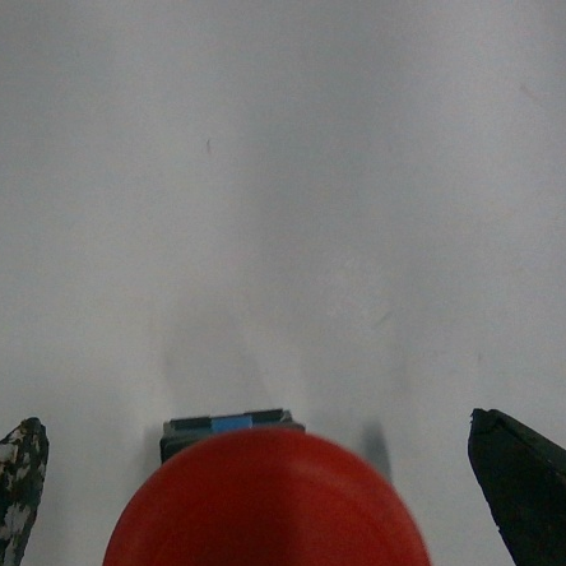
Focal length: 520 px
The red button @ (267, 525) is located 3.2 centimeters from the end effector's fingertips.
